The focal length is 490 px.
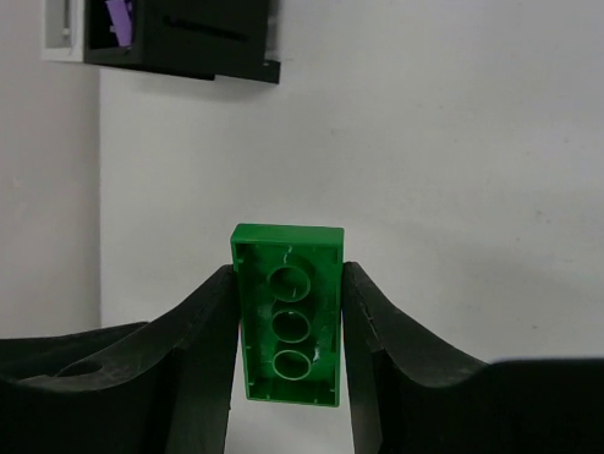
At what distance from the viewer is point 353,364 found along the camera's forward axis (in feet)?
0.368

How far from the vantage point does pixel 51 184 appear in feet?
2.290

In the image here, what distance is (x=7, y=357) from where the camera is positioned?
7.82 inches

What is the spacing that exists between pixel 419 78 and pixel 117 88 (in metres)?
0.465

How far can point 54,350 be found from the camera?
20.0 cm

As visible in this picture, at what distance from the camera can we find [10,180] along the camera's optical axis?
2.165 feet

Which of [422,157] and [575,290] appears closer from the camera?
[575,290]

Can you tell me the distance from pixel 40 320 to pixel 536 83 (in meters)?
0.728

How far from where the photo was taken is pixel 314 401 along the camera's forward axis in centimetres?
15.7

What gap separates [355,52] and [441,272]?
0.174m

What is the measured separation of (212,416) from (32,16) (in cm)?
71.3

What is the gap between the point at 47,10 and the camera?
0.455m

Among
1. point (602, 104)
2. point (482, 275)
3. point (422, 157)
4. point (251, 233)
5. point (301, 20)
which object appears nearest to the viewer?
point (251, 233)

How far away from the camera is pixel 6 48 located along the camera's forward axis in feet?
2.054

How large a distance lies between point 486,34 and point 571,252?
0.138 metres

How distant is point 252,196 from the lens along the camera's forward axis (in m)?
0.461

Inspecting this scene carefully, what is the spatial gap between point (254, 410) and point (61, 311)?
411mm

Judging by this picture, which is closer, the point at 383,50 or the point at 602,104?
the point at 602,104

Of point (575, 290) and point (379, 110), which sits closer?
point (575, 290)

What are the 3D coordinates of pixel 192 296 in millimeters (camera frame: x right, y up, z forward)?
(-26, -16, 115)

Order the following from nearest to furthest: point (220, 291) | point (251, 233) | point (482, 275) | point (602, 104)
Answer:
point (220, 291)
point (251, 233)
point (602, 104)
point (482, 275)

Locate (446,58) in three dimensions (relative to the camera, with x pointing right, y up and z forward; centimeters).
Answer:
(9.4, 10.9, 30.7)

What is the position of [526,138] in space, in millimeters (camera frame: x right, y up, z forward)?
(131, 51, 277)
